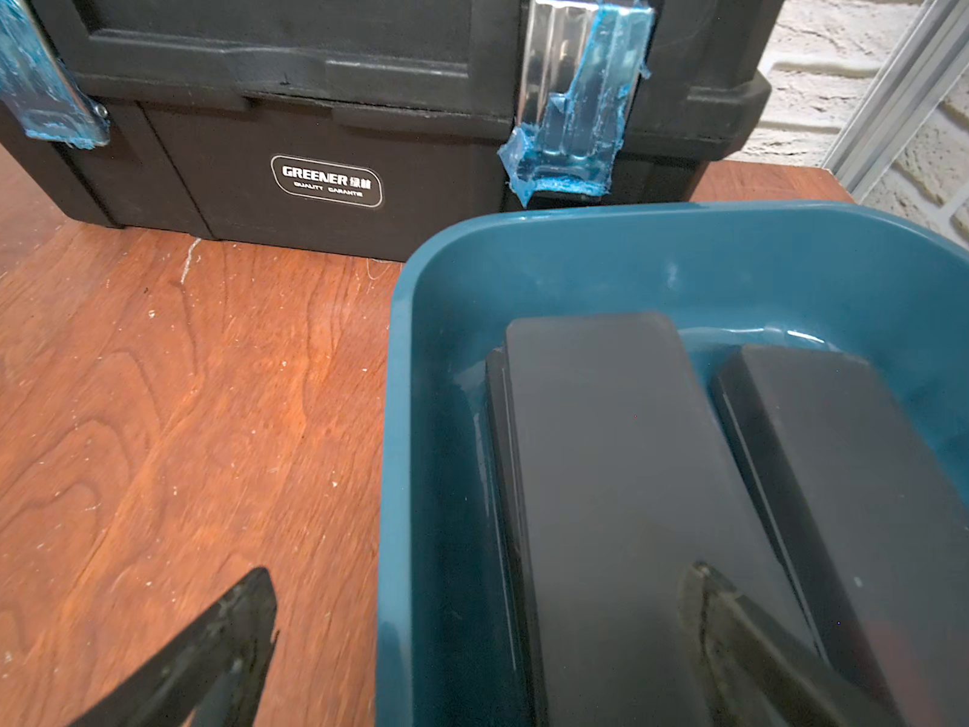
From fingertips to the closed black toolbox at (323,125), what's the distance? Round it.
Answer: About 19 cm.
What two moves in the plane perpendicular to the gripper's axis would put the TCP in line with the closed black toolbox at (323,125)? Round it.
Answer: 7 cm left, 9 cm up.
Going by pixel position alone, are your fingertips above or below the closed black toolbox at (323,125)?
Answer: Below.
